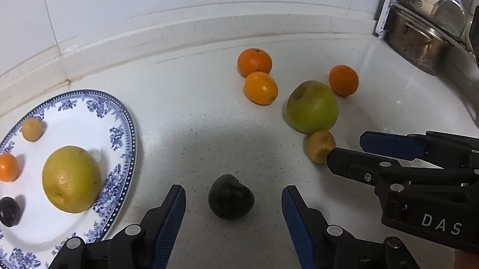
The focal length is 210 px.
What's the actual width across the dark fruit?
0.029 m.
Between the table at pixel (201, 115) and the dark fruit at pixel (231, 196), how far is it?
0.103 m.
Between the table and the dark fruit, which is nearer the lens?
The dark fruit.
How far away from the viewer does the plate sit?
0.180 m.
